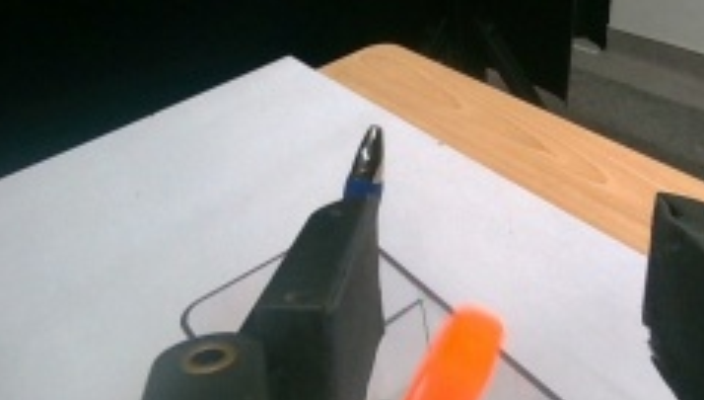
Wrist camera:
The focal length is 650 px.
[INFO] nearer to lens (the orange marker seen at (451, 392) / the blue pen seen at (365, 170)): orange marker
[INFO] the point at (365, 31) depth from viewpoint (centimeters): 125.9
[INFO] the point at (489, 1)–the blue pen seen at (365, 170) distance (centimeters): 126.4
[INFO] the point at (415, 256) camera depth (centimeters): 34.4
[INFO] viewer distance to the point at (616, 291) (centimeters): 29.7
[INFO] range the point at (415, 256) to the orange marker seen at (451, 392) (centimeters): 19.5
[INFO] the point at (297, 354) vs the point at (489, 1) farther: point at (489, 1)
